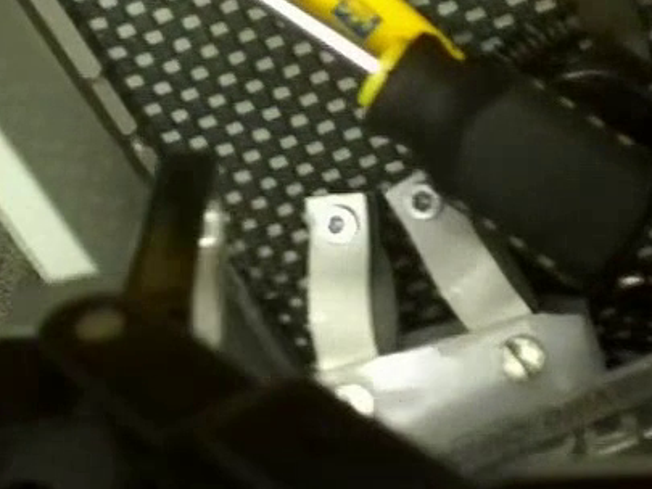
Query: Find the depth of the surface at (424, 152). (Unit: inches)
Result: Estimated at 9.0 inches.
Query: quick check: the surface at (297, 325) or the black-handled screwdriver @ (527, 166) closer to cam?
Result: The black-handled screwdriver @ (527, 166), I think.
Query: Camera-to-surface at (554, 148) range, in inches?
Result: 8.5 inches.
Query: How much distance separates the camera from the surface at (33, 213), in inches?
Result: Close to 9.0 inches.
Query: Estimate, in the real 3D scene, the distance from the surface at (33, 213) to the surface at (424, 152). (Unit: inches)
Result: roughly 3.0 inches
